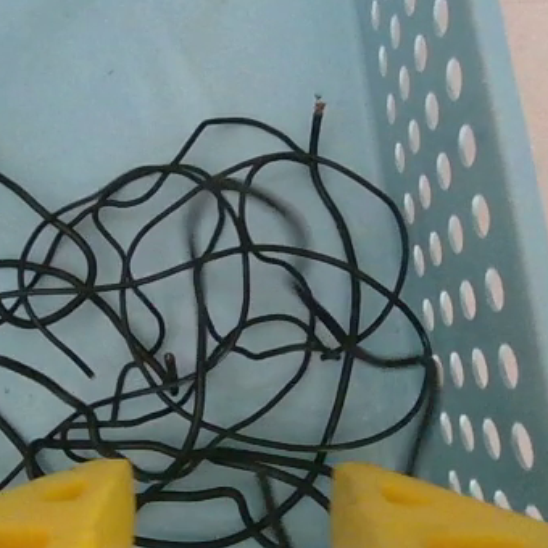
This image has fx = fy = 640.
the blue basket at [437, 199] separation from fingertips:
9 cm.
